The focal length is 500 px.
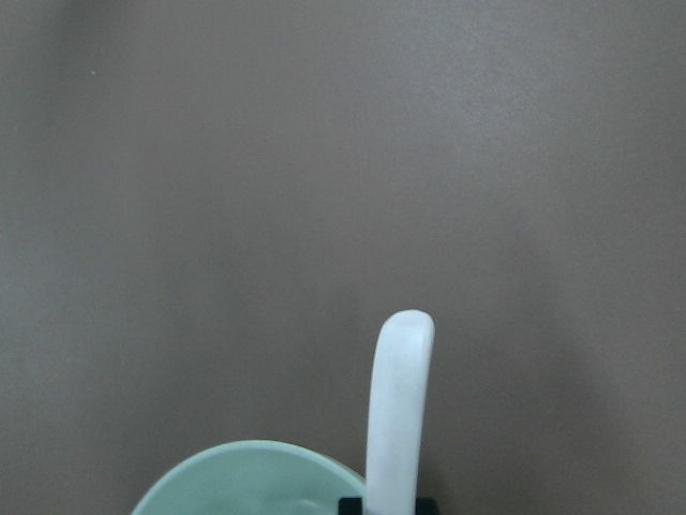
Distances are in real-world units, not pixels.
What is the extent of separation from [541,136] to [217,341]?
200 mm

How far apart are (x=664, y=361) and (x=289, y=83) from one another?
242 millimetres

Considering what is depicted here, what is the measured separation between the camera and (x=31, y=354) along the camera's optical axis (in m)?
0.302

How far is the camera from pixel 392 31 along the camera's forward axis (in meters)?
0.288

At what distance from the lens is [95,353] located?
289 millimetres

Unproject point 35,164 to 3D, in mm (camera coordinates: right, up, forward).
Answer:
(-213, 63, 342)

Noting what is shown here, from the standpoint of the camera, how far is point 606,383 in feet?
0.698

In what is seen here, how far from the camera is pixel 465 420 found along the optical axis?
224mm

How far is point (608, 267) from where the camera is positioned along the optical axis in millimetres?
224

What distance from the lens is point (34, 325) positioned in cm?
30.7

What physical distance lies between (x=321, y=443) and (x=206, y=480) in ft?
0.183

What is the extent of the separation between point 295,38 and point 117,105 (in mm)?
130

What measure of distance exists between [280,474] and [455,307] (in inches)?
4.29

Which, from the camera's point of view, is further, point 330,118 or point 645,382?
point 330,118

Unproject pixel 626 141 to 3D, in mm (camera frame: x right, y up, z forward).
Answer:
(135, 55, 237)

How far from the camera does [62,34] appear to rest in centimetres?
36.9

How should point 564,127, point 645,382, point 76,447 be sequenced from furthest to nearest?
point 76,447
point 564,127
point 645,382

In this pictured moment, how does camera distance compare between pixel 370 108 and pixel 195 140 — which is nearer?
pixel 370 108

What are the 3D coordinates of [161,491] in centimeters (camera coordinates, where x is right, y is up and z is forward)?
(-7.6, -9.8, 20.5)

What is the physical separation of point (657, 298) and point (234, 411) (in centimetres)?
20.7

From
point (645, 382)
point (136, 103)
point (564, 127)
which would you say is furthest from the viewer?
point (136, 103)

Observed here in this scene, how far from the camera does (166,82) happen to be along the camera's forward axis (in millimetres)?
328
